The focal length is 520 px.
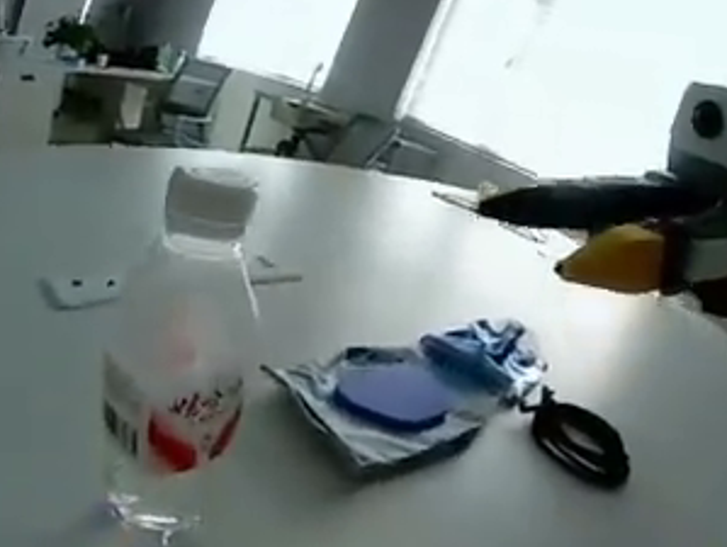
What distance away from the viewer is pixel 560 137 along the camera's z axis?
2.465 meters

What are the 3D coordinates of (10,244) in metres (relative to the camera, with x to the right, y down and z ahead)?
(-0.361, -0.049, 0.438)

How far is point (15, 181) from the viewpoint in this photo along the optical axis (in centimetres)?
60.4

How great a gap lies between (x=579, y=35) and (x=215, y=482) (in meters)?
2.789

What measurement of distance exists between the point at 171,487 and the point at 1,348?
213 mm

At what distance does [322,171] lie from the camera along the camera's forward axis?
1.282 meters

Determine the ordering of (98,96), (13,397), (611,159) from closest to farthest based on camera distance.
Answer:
(13,397) < (611,159) < (98,96)

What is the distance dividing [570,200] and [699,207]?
8.0 centimetres

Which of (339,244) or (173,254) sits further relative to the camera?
(339,244)

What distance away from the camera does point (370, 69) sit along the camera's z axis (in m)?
3.108

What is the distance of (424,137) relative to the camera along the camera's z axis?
2914mm

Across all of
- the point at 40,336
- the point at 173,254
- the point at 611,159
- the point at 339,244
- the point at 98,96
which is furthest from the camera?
the point at 98,96

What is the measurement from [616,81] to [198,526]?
8.802ft

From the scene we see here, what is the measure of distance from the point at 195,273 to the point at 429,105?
9.798ft

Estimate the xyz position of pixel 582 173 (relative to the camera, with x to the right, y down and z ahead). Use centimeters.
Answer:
(108.5, -54.3, 240.5)

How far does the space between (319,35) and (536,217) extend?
3621 millimetres

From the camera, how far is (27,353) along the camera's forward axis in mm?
304

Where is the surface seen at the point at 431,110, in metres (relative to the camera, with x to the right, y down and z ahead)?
(0.387, -0.984, 2.939)

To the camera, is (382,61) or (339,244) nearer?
(339,244)

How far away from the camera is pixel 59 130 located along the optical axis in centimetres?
380.2

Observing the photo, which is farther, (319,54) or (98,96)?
(98,96)

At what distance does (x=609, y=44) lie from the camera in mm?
2253

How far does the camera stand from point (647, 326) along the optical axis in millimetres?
1049
